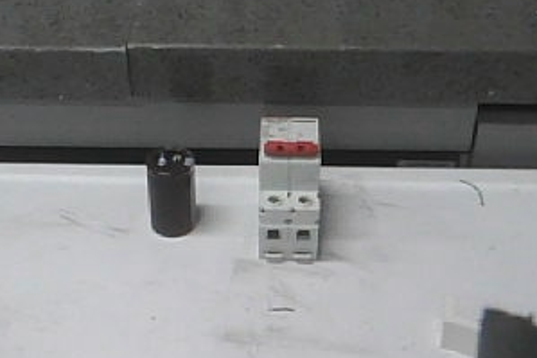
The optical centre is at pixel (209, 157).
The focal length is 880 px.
camera frame is x right, y down, z forward. where is the black cylinder, in inches?
-0.9, 0.2, 20.8
Please state where the breaker is relative to the camera as three numbers (x, y, z) in inches, using axes x right, y down, z forward.
1.8, -0.4, 20.0
